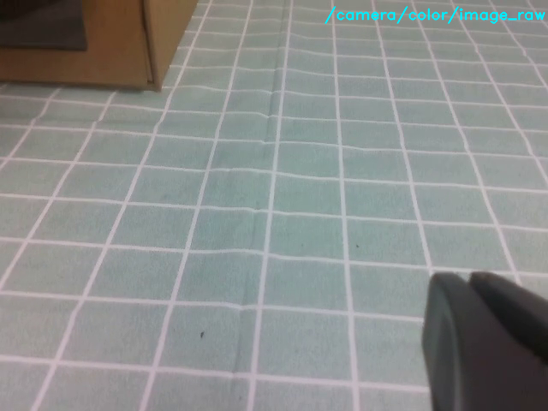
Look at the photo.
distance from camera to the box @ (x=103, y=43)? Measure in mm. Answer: Roughly 415 millimeters from the viewpoint.
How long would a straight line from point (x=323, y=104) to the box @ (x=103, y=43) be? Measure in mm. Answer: 185 millimeters or so.
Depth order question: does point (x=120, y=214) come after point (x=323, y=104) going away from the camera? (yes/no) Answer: no
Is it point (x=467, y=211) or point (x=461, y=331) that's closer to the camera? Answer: Point (x=461, y=331) is nearer.
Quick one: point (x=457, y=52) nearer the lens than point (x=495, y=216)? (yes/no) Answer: no
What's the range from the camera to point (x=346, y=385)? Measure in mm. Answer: Roughly 242 millimeters.
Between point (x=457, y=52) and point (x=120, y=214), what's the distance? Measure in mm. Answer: Close to 381 millimeters.
